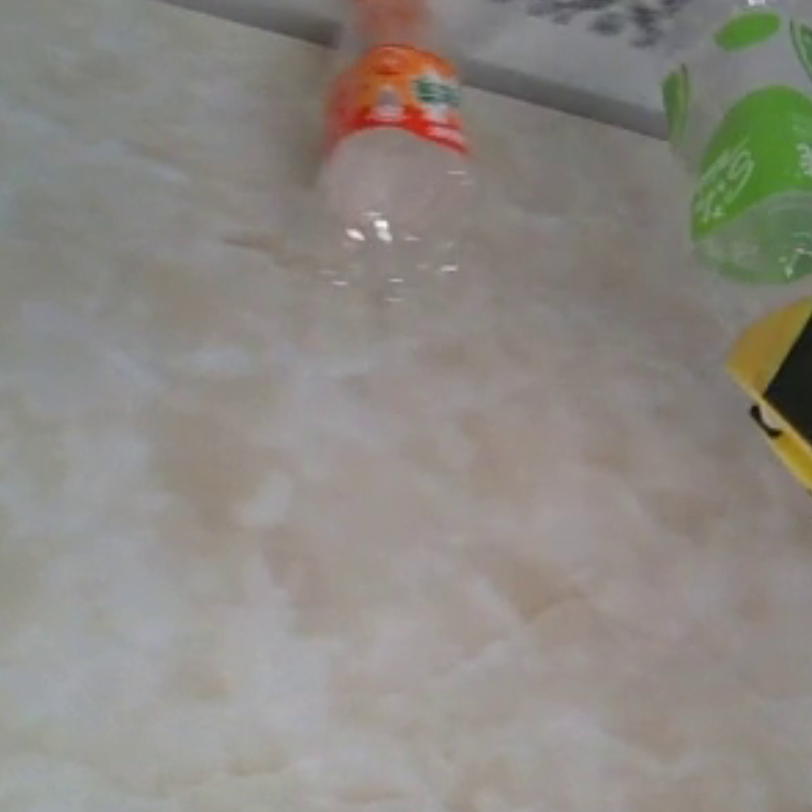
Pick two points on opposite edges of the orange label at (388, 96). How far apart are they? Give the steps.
Physical size ≈ 4.9 cm
Edges: (331, 93), (458, 101)
Apparent size = sqrt((458 - 331)^2 + (101 - 93)^2) = 127 px
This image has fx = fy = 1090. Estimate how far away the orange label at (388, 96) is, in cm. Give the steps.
Depth = focal length * physical size / apparent size = 1090 * 4.9 / 127 = 42.1 cm
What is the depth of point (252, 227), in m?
0.417
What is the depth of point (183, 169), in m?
0.413
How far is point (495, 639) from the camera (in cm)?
39.6
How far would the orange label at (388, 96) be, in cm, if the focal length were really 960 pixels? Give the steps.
Depth = focal length * physical size / apparent size = 960 * 4.9 / 127 = 37.0 cm
